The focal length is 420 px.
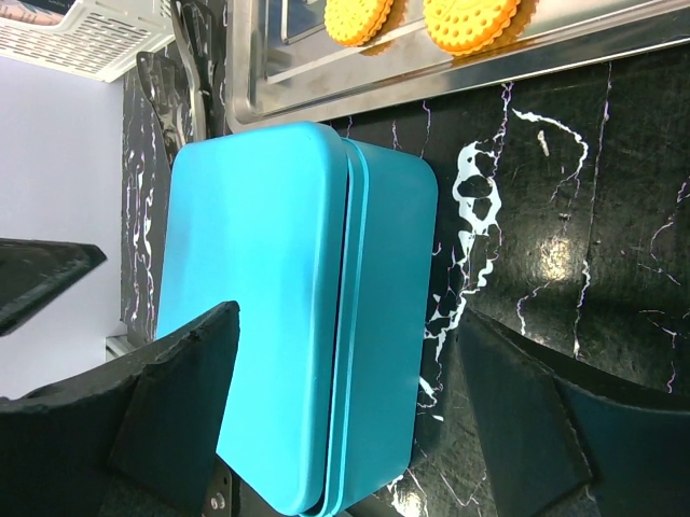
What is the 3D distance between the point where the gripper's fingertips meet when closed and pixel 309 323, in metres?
0.035

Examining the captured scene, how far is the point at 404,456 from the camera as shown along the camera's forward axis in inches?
8.87

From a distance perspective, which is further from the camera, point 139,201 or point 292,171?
point 139,201

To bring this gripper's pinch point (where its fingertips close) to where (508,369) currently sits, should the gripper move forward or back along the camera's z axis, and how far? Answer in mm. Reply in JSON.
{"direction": "back", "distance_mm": 48}

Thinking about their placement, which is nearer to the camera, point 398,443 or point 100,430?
point 100,430

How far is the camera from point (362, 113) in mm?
250

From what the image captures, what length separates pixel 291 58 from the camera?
0.297 m

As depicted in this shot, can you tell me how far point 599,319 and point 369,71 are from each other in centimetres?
17.9

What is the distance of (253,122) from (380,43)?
0.415 feet

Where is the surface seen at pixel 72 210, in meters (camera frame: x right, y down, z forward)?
(-0.392, -0.075, 0.592)

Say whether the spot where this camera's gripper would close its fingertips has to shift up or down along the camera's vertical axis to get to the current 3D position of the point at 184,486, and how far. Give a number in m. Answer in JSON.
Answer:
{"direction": "down", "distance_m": 0.036}

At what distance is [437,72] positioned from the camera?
20.2 cm

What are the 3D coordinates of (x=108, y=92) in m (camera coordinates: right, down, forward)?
(-0.348, -0.247, 0.603)

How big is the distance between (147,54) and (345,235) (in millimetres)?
428

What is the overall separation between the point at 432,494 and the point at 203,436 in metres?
0.153

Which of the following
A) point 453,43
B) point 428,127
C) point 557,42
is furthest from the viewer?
point 428,127

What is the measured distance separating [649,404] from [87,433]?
8.8cm

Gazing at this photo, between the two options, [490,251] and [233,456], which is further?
[233,456]

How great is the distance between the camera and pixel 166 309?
29.1 centimetres

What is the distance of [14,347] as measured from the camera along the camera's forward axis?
56.7 cm

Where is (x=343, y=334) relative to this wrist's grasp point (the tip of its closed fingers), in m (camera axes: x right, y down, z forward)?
(-0.001, 0.011, 0.032)

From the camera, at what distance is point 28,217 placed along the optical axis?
1.836 ft

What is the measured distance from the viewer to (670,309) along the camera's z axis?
14.6 centimetres

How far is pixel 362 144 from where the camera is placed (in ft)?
0.598

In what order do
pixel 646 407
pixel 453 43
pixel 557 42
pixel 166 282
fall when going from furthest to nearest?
pixel 166 282, pixel 453 43, pixel 557 42, pixel 646 407

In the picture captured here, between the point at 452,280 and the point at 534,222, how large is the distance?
48 mm

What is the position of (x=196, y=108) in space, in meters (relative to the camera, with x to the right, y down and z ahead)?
(-0.128, -0.130, 0.353)
